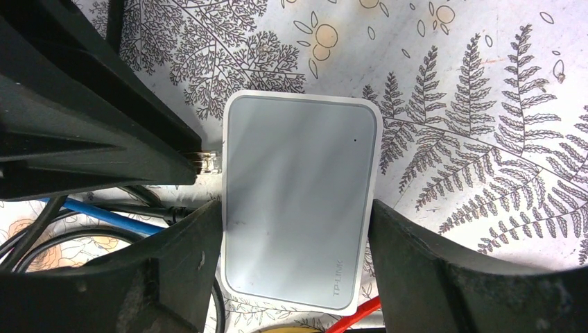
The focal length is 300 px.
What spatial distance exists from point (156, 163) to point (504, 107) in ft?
0.517

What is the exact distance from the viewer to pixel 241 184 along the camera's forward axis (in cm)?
13.9

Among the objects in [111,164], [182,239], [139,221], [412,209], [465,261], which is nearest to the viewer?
[465,261]

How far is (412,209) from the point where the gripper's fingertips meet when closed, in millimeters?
59

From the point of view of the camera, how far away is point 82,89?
10.4cm

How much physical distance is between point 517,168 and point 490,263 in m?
0.092

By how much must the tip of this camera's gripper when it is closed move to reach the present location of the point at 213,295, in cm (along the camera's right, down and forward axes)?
(-4.9, 5.6, 2.8)

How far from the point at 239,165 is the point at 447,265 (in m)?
0.094

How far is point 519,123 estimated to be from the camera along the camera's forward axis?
0.135 m

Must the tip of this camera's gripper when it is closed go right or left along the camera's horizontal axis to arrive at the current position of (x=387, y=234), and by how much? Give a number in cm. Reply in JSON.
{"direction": "right", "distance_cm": 3.6}

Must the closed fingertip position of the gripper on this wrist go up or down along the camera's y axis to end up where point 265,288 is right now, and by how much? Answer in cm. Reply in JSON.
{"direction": "down", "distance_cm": 4.0}

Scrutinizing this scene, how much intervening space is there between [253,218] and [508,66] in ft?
0.436

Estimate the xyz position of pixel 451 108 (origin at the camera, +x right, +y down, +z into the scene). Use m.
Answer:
(0.071, -0.028, 0.138)

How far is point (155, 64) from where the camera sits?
0.156 metres

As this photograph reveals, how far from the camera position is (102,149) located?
118 mm

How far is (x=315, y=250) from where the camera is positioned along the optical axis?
0.457ft

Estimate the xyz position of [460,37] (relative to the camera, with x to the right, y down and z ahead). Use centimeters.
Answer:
(7.2, -5.8, 13.1)

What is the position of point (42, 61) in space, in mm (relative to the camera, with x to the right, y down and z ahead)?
(-81, -34, 94)

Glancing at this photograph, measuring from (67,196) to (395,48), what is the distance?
20.5cm

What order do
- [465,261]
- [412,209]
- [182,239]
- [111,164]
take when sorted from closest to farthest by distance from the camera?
[465,261] < [182,239] < [111,164] < [412,209]

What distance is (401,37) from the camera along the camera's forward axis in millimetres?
135

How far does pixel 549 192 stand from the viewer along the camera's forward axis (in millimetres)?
139

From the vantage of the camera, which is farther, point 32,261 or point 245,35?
point 32,261

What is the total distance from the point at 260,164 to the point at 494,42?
0.115m

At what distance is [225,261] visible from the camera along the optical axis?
0.148 metres
